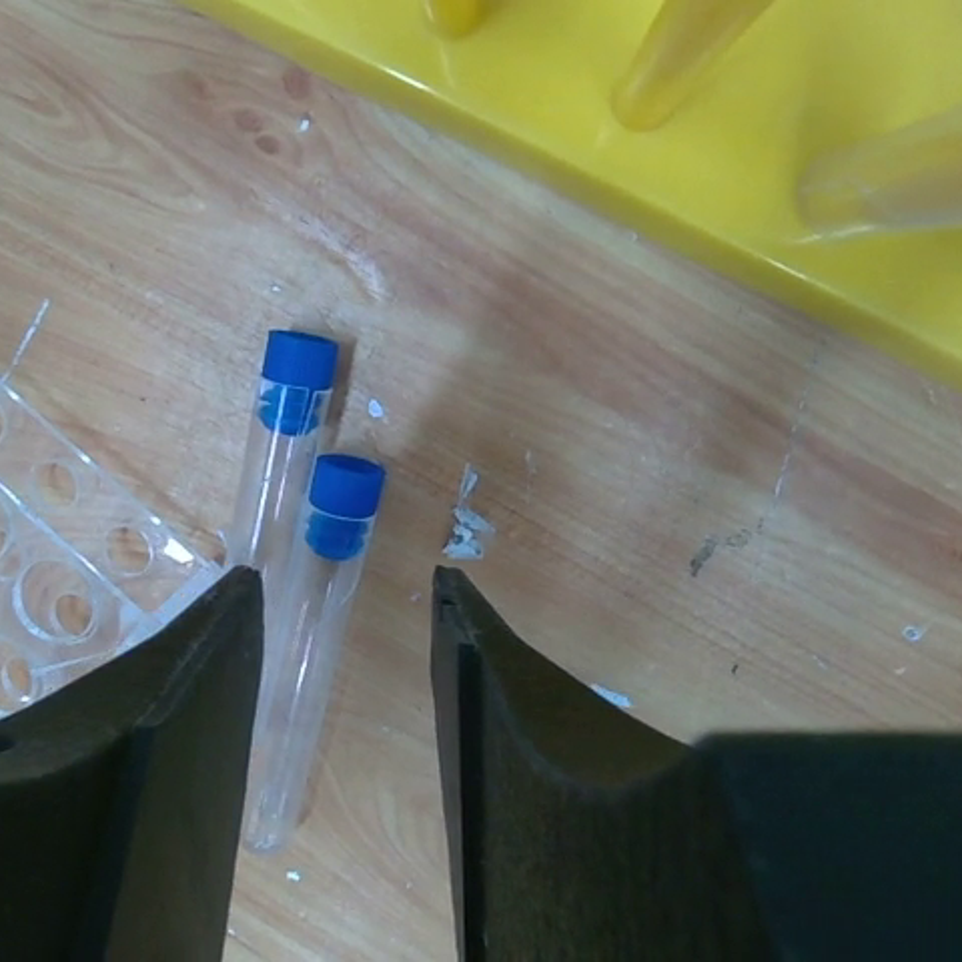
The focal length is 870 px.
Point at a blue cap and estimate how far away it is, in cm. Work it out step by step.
Pixel: (297, 365)
Opposite edges: (264, 353), (335, 366)
Size in pixels = √((335 − 264)² + (366 − 353)²) = 72 px
Real size ≈ 1.3 cm
Depth = focal length × real size ÷ size in pixels = 870 × 1.3 ÷ 72 = 15.7 cm
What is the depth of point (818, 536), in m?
0.15
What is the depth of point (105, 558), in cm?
17.4
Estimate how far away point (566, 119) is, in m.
0.13
